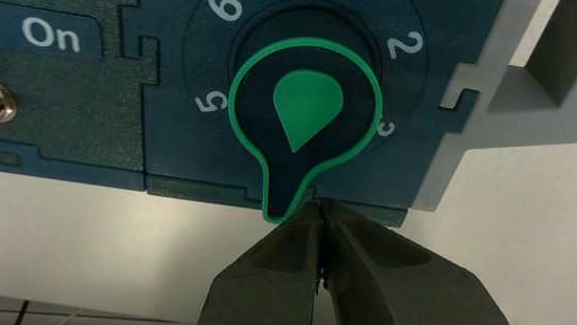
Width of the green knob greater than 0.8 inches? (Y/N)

Y

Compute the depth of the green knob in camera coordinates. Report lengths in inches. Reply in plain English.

Close to 4.6 inches.

